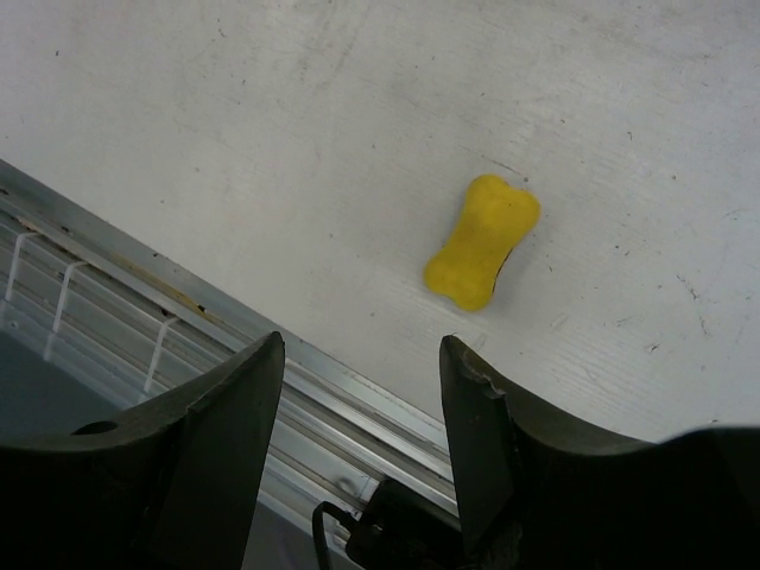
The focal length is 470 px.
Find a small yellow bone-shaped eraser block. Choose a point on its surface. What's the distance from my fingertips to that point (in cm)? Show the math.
Where the fingertips would meet: at (360, 344), depth ≈ 14.9 cm
Small yellow bone-shaped eraser block: at (481, 241), depth ≈ 25.4 cm
Ahead = object depth - fingertip depth = 25.4 - 14.9 = 10.5 cm
Right of the fingertips ≈ 6.1 cm
Down from the fingertips ≈ -4.4 cm
Straight-line distance = √(ahead² + right² + down²) = √(10.5² + 6.1² + (-4.4)²) = 12.9 cm
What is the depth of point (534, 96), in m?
0.249
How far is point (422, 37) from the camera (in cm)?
26.0
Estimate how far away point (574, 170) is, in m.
0.250
